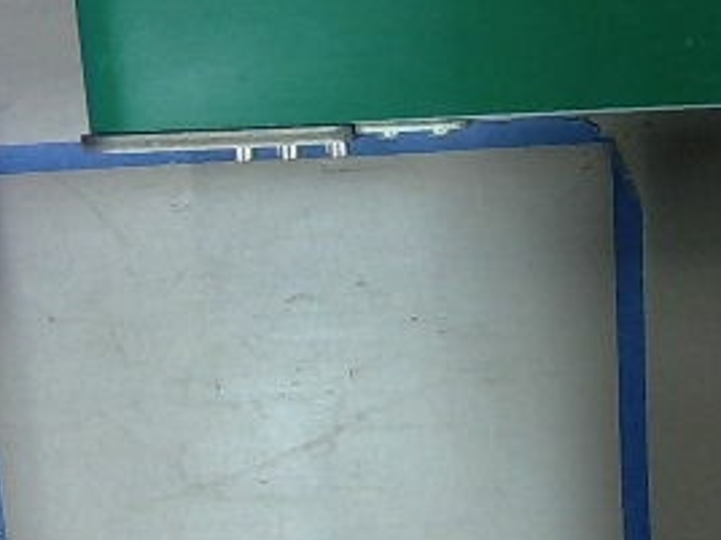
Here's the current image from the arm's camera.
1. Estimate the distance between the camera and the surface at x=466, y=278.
44.5 centimetres
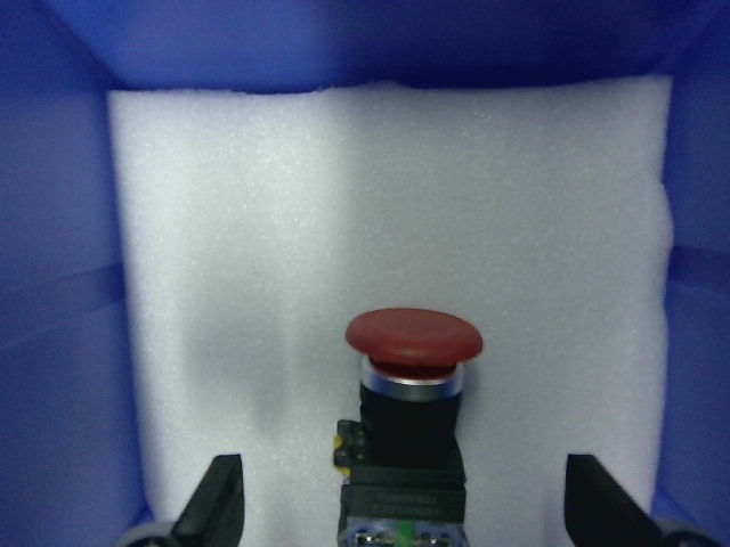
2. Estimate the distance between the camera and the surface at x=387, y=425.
14.6 centimetres
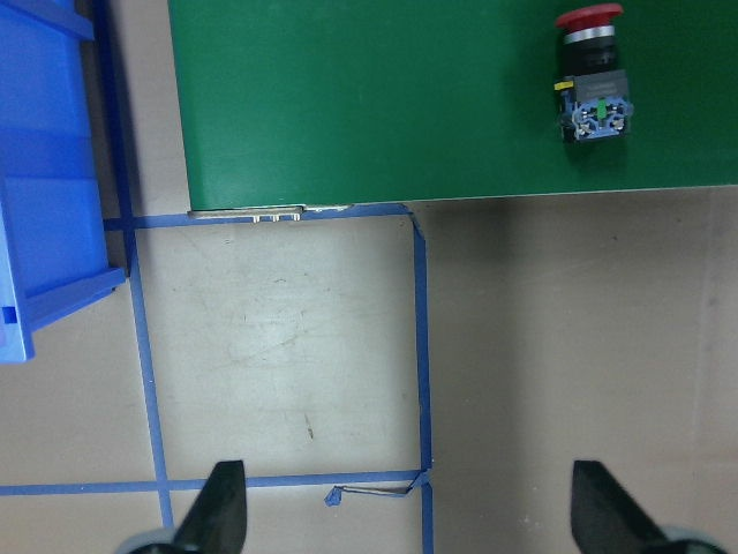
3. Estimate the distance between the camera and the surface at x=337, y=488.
48.6 centimetres
